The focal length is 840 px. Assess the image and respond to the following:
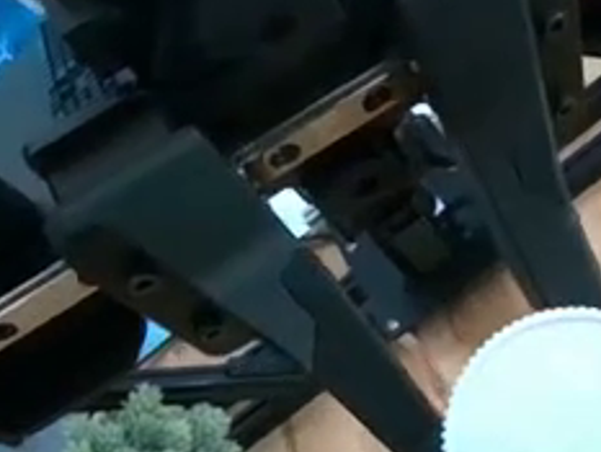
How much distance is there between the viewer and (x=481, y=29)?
0.143m

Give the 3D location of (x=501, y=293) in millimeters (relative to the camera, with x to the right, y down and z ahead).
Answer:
(145, 48, 588)

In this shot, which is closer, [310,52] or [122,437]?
[310,52]

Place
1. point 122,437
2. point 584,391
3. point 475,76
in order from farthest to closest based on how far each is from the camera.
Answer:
point 122,437 > point 475,76 > point 584,391

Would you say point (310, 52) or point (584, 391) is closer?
point (584, 391)

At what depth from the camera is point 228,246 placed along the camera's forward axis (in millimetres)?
155

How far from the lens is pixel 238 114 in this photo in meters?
0.154

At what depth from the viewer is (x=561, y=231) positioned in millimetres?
144

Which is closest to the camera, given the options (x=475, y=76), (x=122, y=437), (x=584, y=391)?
(x=584, y=391)

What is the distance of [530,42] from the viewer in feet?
0.470

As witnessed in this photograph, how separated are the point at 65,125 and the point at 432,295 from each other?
19.15 inches

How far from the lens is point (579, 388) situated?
7.4cm

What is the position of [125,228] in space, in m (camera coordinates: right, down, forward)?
(-0.028, 0.001, 0.148)

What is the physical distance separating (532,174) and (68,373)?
0.324 feet

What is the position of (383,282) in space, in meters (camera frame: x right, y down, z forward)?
(0.065, 0.044, 0.642)

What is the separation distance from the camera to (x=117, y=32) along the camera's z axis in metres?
0.147

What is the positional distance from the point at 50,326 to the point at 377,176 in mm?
70

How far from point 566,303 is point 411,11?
0.058 meters

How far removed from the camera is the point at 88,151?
0.148 metres

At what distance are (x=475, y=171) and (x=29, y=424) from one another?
0.329 ft

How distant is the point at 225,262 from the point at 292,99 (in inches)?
1.22

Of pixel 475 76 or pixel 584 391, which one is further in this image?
pixel 475 76

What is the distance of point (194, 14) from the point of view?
0.147 metres
